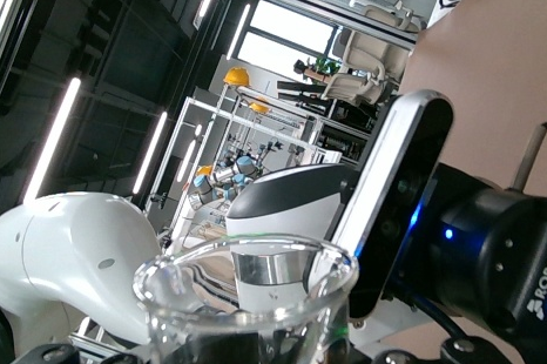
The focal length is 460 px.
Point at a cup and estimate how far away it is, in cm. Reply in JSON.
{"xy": [216, 297], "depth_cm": 13.2}
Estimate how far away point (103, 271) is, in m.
0.444
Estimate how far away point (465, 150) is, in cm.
68.2
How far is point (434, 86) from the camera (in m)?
0.962
